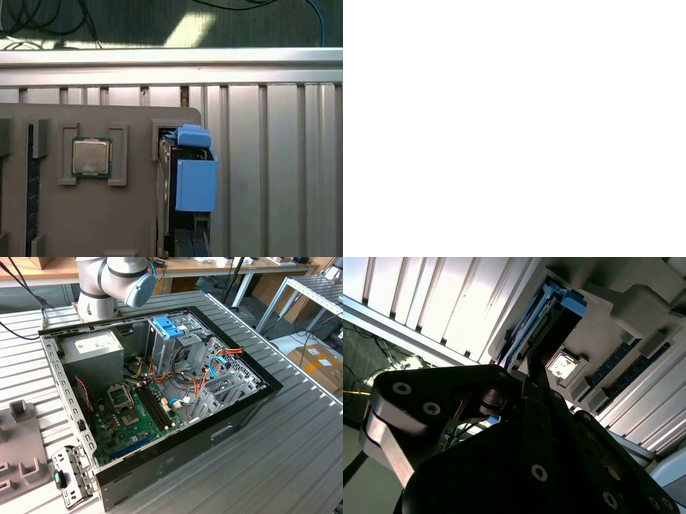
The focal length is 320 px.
Do you think the grey tray at (134, 205) or the surface at (57, 35) is closer to the camera?

grey tray at (134, 205)

How far are the surface at (73, 31) and the surface at (258, 241) from each other? Answer in meters. Leave out the unit.

1.034

Where along the depth axis is the surface at (6, 17), counting from the camera? Answer in meters. Leave out the unit.

1.136

Find the distance between the surface at (268, 11) and the camera. Answer in meters. Leave out the unit.

1.159

what is distance of the surface at (73, 31) to the camera
Answer in meters. Leave out the unit.

1.141

Quick one: depth of the surface at (254, 4)? Answer in meters. Leave out the unit.

1.157

how about the surface at (236, 167), is it farther than 0.2 m from the camera

yes

